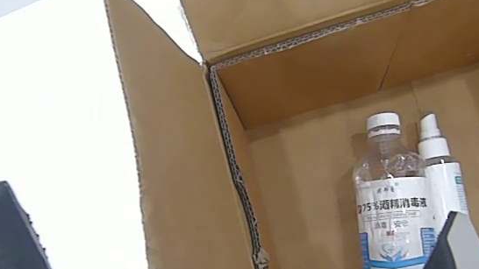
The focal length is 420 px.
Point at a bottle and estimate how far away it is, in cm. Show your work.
Pixel: (396, 230)
Opposite edges: (358, 218), (430, 212)
Apparent size = √((430 - 358)² + (218 - 212)²) = 72 px
True size ≈ 6.0 cm
Distance = focal length · true size / apparent size = 420 · 6.0 / 72 = 35.0 cm
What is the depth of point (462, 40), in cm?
36.4
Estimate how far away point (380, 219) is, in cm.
36.1
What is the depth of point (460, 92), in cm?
42.1
